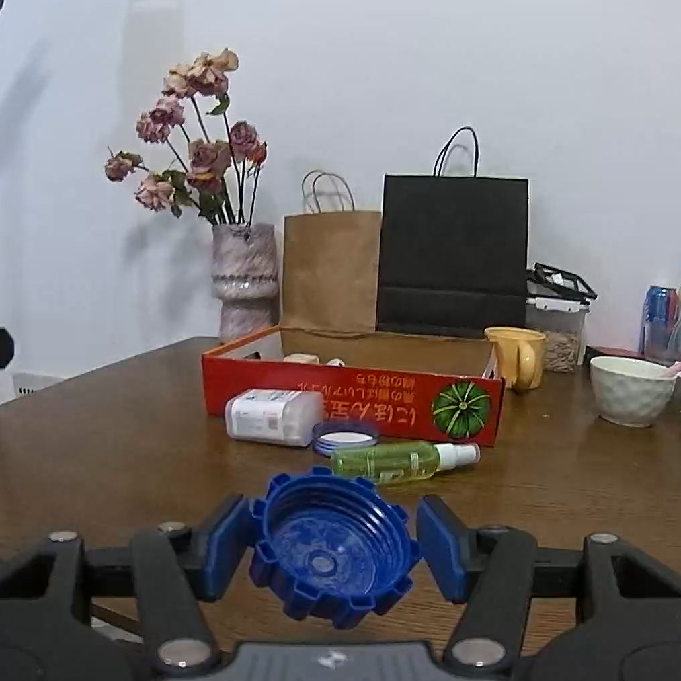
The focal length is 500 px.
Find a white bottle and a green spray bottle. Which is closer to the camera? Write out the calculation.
White bottle: pixel (273, 417), depth ≈ 46.8 cm
Green spray bottle: pixel (404, 459), depth ≈ 40.1 cm
Depths: 40.1 < 46.8
Answer: green spray bottle
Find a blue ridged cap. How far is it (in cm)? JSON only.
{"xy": [337, 548], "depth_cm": 13.4}
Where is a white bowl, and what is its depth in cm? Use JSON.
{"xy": [632, 390], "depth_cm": 51.3}
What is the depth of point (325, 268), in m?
0.928
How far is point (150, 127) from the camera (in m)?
0.824
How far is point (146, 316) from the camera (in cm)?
116.3
